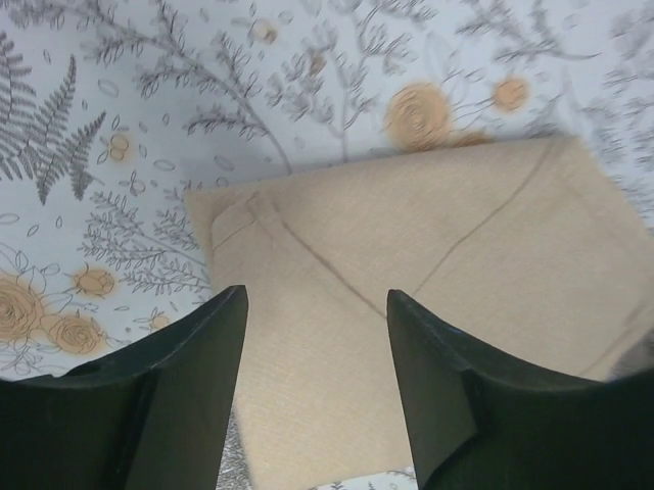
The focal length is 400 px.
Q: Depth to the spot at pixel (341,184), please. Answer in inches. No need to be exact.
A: 8 in
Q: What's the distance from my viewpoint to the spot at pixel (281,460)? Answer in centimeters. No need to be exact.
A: 26 cm
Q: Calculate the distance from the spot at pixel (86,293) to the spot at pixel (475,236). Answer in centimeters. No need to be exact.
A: 24 cm
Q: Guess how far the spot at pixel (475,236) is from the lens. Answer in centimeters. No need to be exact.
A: 25 cm
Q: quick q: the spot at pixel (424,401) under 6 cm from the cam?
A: no
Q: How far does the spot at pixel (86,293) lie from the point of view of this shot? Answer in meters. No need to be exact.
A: 0.24 m
